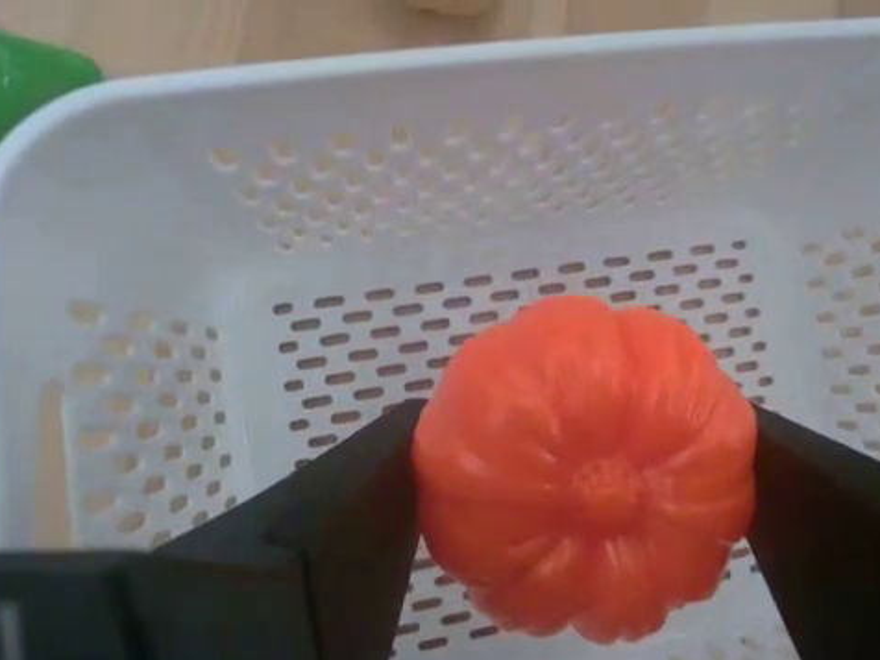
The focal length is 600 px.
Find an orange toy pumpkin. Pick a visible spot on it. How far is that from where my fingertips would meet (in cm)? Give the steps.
Where the fingertips would meet: pixel (564, 431), depth: about 10.9 cm
Orange toy pumpkin: pixel (585, 437), depth: about 8.6 cm
Ahead = object depth - fingertip depth = 8.6 - 10.9 = -2.3 cm
Right of the fingertips: about 0.1 cm
Down from the fingertips: about -0.3 cm
Total distance = sqrt(ahead^2 + right^2 + down^2) = sqrt((-2.3)^2 + 0.1^2 + (-0.3)^2) = 2.3 cm
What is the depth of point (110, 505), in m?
0.10
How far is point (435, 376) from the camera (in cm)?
17.4
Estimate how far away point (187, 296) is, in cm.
13.9
